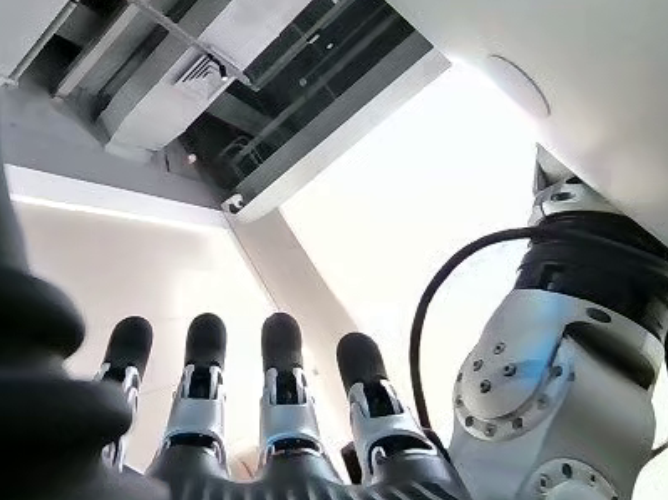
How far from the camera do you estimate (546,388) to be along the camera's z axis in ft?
0.726

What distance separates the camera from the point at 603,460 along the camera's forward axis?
0.710 feet

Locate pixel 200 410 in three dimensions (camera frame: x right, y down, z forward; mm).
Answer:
(-30, 36, 117)

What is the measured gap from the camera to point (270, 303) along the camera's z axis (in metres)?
3.748

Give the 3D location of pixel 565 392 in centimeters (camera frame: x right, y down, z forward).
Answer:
(8.0, 5.0, 21.7)

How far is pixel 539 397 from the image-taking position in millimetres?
221

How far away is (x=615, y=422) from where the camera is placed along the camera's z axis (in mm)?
221

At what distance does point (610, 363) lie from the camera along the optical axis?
0.235m

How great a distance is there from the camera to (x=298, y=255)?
12.911 feet

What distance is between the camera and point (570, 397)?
0.217m

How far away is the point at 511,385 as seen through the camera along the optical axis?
23.0cm

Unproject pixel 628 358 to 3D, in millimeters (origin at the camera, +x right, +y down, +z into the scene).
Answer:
(109, 41, 236)
